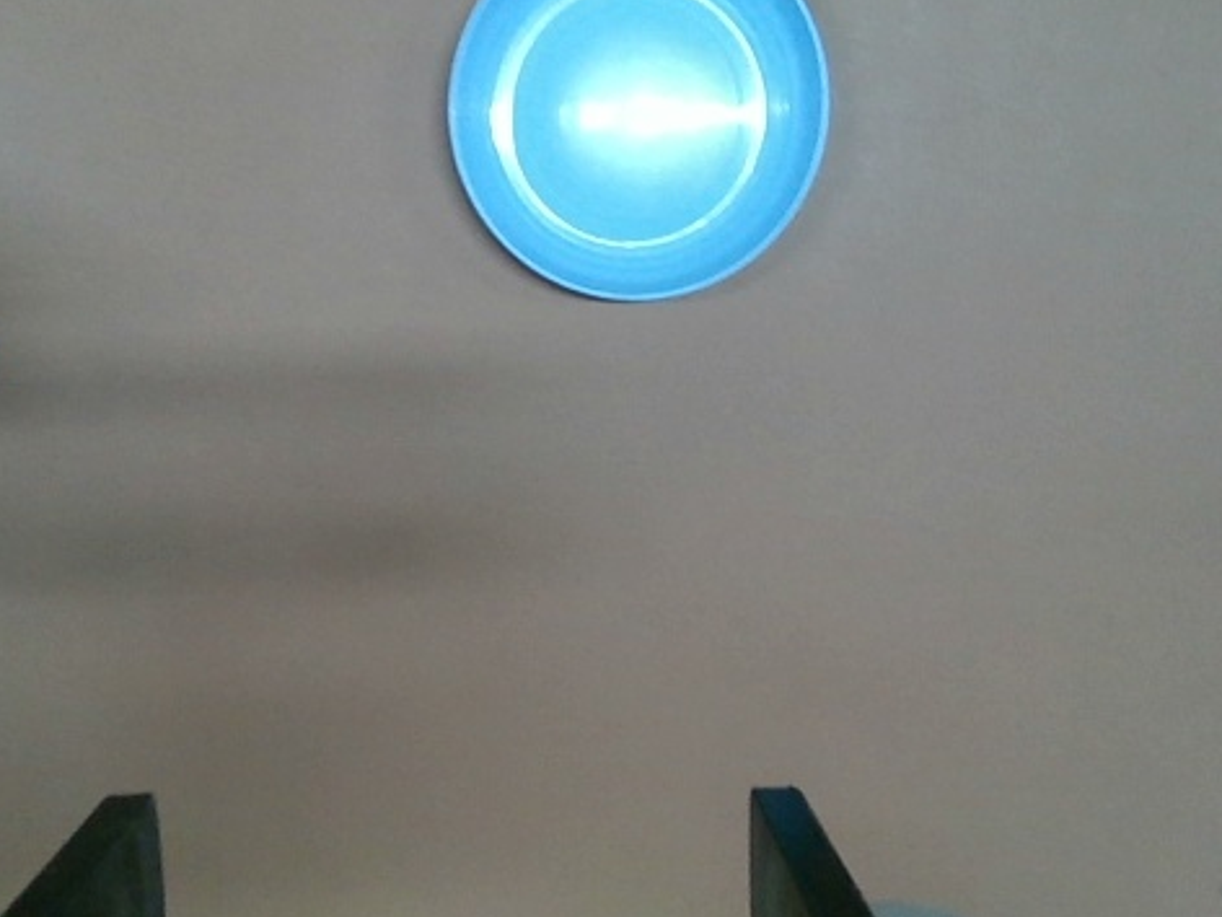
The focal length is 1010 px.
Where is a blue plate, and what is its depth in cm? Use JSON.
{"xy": [640, 73], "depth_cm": 53.6}
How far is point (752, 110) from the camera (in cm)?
53.8
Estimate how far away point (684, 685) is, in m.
0.61
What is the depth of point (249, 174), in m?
0.55
